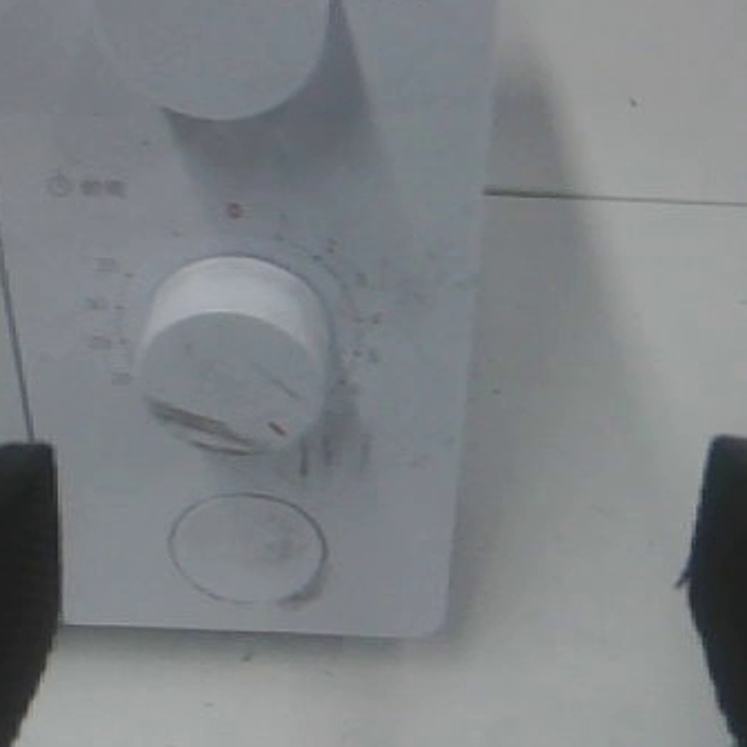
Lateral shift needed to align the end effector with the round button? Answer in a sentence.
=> The TCP must translate sideways to align with the round button, by 0.028 m left.
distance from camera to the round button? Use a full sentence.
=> The camera's distance to the round button comes out to 0.260 m.
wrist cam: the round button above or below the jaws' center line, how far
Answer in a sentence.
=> The up/down move of the end effector in its own frame that lines it up with the round button is 0.090 m down.
